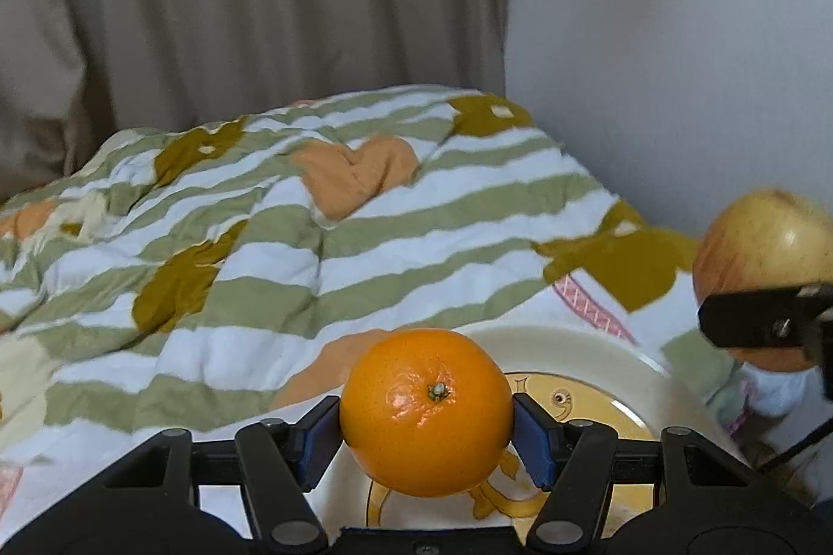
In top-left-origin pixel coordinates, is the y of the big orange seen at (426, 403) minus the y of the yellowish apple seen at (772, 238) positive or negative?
positive

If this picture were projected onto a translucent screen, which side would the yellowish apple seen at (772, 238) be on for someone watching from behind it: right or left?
left

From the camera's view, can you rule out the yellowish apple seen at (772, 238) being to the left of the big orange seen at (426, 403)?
yes

